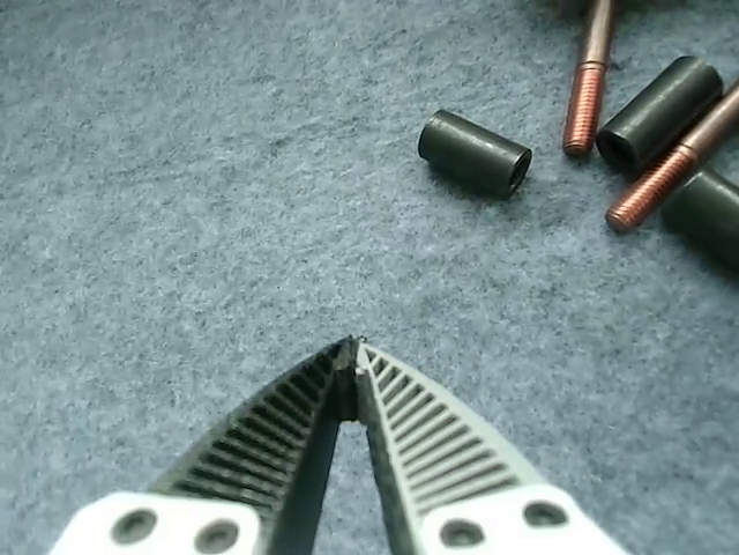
How far is the loose sleeve located at (473, 153) from where the picture was taken (millimetres)?
169 mm
Okay, pixel (624, 152) versus pixel (733, 511): which one's closer to the camera?
pixel (733, 511)
Is pixel (217, 416) located more distant from the camera compared to pixel (219, 141)? Write 1 for yes and 0 for no.
0
